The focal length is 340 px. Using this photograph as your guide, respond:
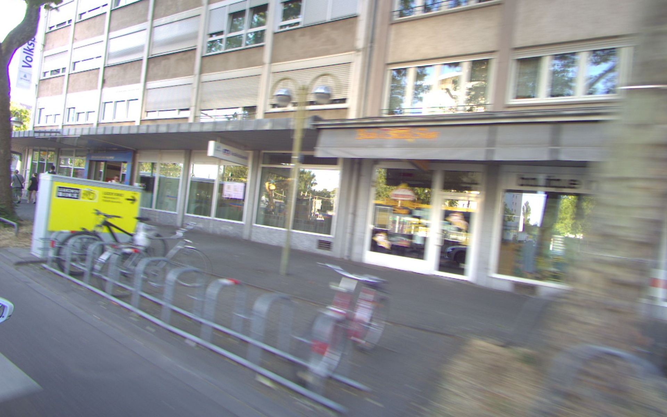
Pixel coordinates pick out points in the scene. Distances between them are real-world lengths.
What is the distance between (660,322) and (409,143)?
15.4 ft

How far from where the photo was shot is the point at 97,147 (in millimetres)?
16104

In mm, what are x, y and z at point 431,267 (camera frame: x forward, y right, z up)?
(9039, 2559, -1250)

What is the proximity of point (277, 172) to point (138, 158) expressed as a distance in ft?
25.3

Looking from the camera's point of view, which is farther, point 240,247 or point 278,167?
point 278,167

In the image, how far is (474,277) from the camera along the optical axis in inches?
335

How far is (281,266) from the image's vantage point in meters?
8.26

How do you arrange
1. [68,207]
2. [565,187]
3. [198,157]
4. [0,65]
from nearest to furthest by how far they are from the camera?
[68,207], [565,187], [0,65], [198,157]

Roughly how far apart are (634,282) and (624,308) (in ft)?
0.69

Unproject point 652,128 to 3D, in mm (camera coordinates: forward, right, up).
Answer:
(2412, 2237, 606)

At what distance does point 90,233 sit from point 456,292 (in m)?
7.04

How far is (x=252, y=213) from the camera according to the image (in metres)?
12.1

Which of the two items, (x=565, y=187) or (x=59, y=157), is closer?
(x=565, y=187)

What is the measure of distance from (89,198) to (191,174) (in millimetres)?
7267

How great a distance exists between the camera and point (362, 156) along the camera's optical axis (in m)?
7.62

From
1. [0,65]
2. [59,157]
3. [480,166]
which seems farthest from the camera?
[59,157]

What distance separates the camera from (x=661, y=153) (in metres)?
2.42

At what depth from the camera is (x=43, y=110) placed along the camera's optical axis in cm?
2056

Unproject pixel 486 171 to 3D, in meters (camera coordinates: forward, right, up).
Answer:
(8.46, 3.75, 1.09)

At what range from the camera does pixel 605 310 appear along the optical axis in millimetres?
2683

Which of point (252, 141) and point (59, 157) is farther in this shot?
point (59, 157)

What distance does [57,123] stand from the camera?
781 inches

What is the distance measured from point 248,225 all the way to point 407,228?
574 cm
